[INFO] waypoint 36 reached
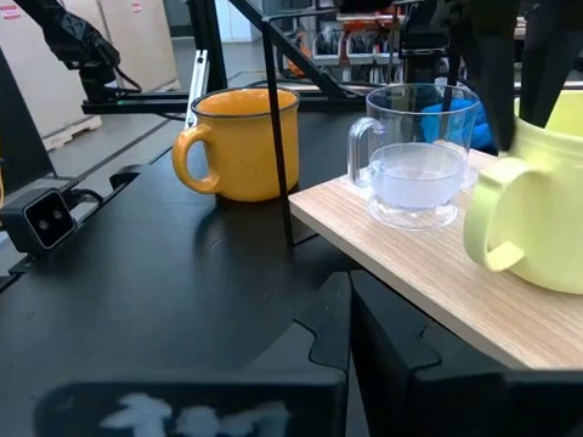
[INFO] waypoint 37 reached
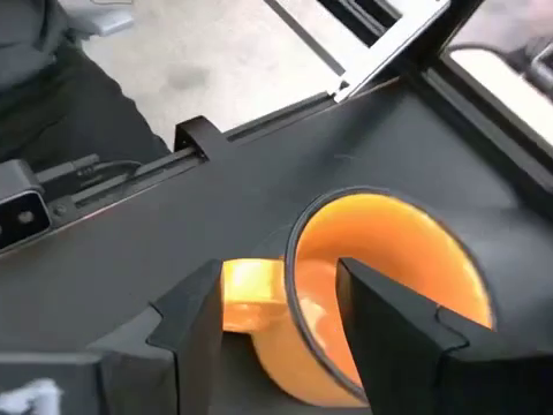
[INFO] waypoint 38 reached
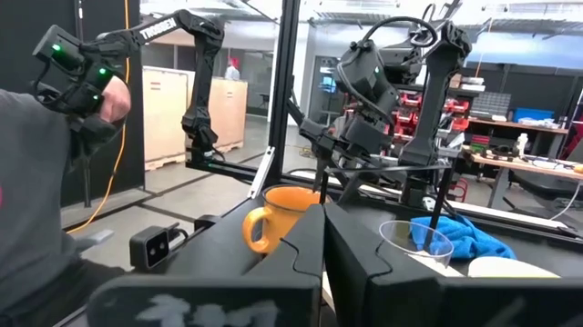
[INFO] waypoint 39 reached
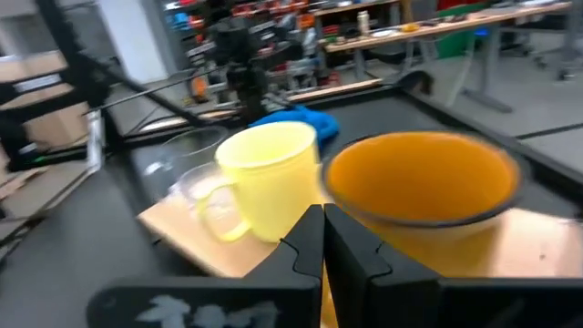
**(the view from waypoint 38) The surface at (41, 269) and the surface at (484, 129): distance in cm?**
384.1

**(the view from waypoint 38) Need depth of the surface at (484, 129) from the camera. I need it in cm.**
330.9

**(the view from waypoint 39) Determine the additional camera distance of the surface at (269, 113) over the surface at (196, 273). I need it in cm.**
37.8

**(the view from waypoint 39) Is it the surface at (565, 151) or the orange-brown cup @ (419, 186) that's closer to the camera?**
orange-brown cup @ (419, 186)

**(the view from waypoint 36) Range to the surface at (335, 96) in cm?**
64.8

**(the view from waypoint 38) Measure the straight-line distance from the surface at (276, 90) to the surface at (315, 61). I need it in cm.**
423.0

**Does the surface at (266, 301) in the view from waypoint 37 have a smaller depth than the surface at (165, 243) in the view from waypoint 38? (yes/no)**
Yes.

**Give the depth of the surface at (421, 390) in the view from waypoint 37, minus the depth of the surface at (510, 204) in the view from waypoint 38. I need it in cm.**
-271.5

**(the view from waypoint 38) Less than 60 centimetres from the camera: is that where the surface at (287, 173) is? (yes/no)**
No.

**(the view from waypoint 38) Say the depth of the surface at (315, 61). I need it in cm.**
467.0

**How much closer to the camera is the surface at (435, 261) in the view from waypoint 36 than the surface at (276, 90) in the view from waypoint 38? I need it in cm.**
47.6

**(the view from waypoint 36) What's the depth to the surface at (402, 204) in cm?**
26.0

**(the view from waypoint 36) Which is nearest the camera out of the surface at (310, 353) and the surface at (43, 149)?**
surface at (310, 353)

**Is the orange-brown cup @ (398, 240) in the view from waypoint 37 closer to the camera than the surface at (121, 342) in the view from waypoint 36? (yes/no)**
Yes.

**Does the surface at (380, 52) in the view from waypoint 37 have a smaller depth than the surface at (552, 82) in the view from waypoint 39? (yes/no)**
Yes.

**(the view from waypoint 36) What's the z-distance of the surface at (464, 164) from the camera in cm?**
24.9

